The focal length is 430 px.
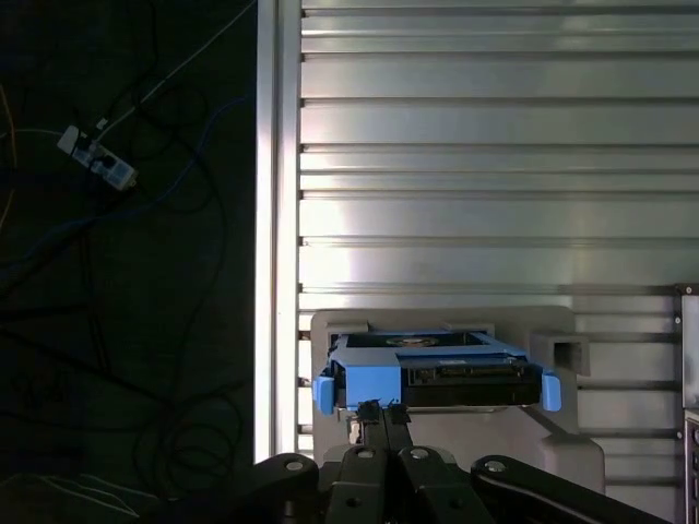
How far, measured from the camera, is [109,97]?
1.210m

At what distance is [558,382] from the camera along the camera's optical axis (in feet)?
0.646

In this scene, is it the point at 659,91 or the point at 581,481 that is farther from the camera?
the point at 659,91

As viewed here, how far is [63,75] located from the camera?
121.2 centimetres

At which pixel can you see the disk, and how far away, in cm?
(453, 382), 20.9 cm

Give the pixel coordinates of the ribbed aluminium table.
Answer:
(492, 176)

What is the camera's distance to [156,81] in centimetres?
121.2

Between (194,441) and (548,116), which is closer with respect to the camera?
(548,116)

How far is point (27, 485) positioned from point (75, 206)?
788 mm

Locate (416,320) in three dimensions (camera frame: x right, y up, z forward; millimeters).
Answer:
(56, -44, 358)

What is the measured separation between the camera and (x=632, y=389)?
357 millimetres

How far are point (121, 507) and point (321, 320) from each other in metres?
1.208

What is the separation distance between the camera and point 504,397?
20.7 centimetres

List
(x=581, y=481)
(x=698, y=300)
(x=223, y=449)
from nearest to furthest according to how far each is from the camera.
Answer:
(x=581, y=481)
(x=698, y=300)
(x=223, y=449)

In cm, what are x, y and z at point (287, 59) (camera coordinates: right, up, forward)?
(-5.3, 17.9, 37.0)

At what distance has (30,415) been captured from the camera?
3.904 feet

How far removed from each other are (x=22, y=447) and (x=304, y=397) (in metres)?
1.265

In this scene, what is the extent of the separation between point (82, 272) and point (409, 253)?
1.144m

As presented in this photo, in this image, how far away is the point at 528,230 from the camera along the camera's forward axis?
14.25 inches

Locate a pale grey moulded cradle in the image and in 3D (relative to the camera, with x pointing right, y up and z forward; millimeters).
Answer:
(513,319), at (136, -43, 355)
